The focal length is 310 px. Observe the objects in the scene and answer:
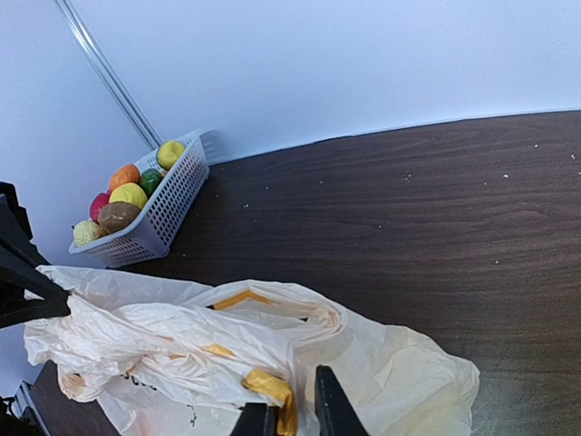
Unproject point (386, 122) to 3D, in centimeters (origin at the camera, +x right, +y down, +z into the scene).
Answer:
(17.1, -17.5, 54.1)

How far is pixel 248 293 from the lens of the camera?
4.81 inches

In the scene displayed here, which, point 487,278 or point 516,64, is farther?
point 516,64

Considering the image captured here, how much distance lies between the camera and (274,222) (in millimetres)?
467

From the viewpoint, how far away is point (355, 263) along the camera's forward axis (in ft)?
1.125

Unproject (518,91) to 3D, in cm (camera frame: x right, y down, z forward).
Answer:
(37.6, -20.9, 39.3)

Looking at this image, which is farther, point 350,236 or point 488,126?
point 488,126

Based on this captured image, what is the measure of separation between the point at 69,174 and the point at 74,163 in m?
0.033

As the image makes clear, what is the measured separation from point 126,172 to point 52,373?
0.449 metres

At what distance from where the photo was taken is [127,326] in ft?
0.352

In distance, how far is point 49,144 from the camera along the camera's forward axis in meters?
0.557

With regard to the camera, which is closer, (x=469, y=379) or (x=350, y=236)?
(x=469, y=379)

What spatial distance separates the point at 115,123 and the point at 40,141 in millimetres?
229

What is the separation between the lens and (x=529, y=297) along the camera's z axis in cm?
21.7

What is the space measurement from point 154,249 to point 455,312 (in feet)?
1.571

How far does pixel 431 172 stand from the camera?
1.303 feet

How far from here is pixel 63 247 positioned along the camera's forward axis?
58.1 centimetres
